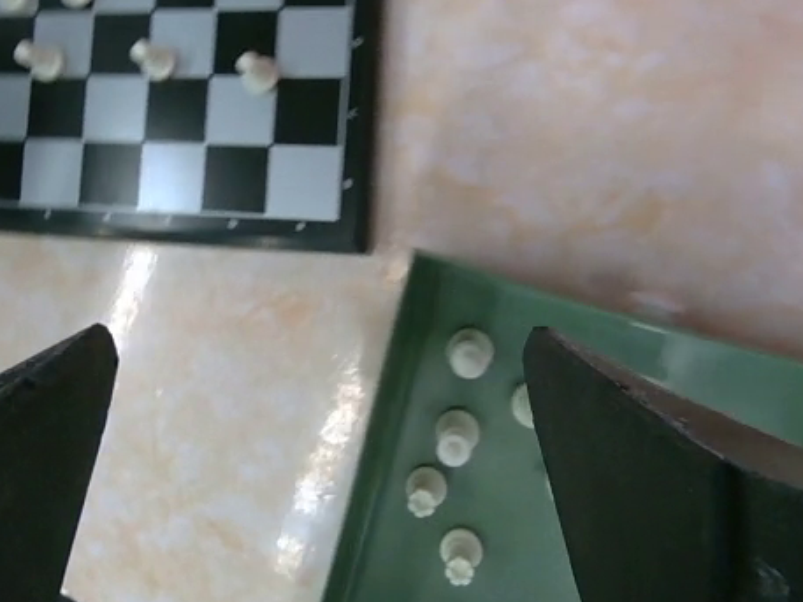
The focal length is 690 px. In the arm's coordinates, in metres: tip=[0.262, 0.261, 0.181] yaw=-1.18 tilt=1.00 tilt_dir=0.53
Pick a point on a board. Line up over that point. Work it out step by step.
Board: at (180, 172)
Where the gripper would land: (390, 333)
Error right in the picture ≈ -0.102 m
Error up in the picture ≈ 0.072 m
Picture right, in the arm's axes = (cos(yaw), sin(yaw)) = (cos(-1.18), sin(-1.18)) = (0.381, -0.925)
Picture up, in the arm's axes = (-sin(yaw), cos(yaw)) = (0.925, 0.381)
Move = error right × picture right + error up × picture up = -0.102 × (0.381, -0.925) + 0.072 × (0.925, 0.381) = (0.028, 0.122) m
Goal = tip + move = (0.262, 0.261) + (0.028, 0.122) = (0.290, 0.383) m
Length of the move = √(0.028² + 0.122²) = 0.125 m
Already lined up (within 0.02 m)? 0.125 ≥ 0.02, so no
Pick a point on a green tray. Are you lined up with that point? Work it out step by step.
Green tray: at (382, 488)
Where the gripper would land: (390, 333)
Error right in the picture ≈ -0.010 m
Error up in the picture ≈ -0.071 m
Picture right, in the arm's axes = (cos(yaw), sin(yaw)) = (cos(-1.18), sin(-1.18)) = (0.381, -0.925)
Picture up, in the arm's axes = (-sin(yaw), cos(yaw)) = (0.925, 0.381)
Move = error right × picture right + error up × picture up = -0.010 × (0.381, -0.925) + (-0.071) × (0.925, 0.381) = (-0.069, -0.018) m
Goal = tip + move = (0.262, 0.261) + (-0.069, -0.018) = (0.193, 0.243) m
Length of the move = √((-0.069)² + (-0.018)²) = 0.071 m
Lined up (within 0.02 m)? 0.071 ≥ 0.02, so no
